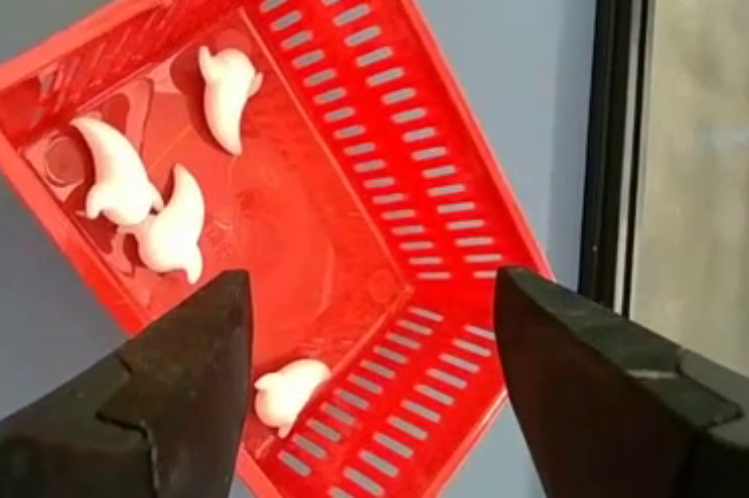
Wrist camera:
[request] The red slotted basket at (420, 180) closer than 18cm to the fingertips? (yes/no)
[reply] yes
